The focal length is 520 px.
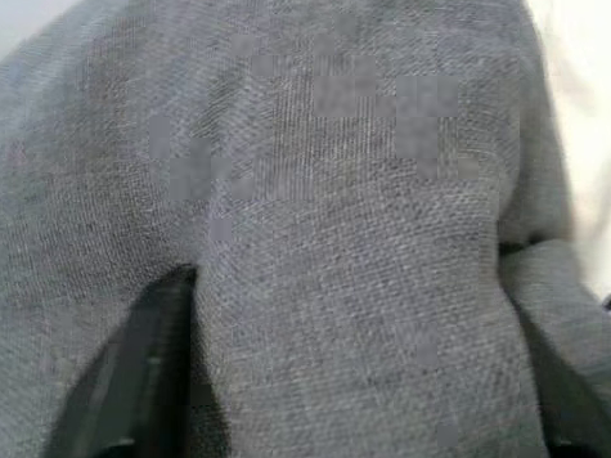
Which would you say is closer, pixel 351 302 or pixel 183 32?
pixel 351 302

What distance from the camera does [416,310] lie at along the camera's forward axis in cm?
7.6

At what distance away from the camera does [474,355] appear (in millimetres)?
73

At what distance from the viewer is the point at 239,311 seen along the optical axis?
8.4cm

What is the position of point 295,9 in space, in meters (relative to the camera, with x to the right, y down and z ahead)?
(-0.002, -0.047, 0.110)

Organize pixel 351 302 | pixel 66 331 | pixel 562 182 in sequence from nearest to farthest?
1. pixel 351 302
2. pixel 66 331
3. pixel 562 182

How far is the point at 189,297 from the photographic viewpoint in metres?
0.095

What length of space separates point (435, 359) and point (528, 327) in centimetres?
1.8

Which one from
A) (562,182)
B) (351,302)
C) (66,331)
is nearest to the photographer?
(351,302)

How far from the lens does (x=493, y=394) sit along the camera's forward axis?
0.071 m

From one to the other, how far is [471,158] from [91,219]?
77mm

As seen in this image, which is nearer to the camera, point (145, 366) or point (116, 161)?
point (145, 366)

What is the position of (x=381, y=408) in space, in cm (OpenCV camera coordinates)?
(1.0, 2.4, 7.1)

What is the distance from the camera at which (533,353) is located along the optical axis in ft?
0.256

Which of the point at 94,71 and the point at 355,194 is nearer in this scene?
the point at 355,194

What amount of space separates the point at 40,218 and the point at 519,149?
0.099 m

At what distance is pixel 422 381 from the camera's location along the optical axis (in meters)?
0.072

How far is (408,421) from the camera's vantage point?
0.229 ft

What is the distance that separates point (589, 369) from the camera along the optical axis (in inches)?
3.30

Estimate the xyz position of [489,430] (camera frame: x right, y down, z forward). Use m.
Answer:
(0.024, 0.026, 0.070)

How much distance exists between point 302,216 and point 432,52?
4.5 cm

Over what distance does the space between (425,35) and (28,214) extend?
90 millimetres

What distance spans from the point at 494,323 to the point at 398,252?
0.055 feet
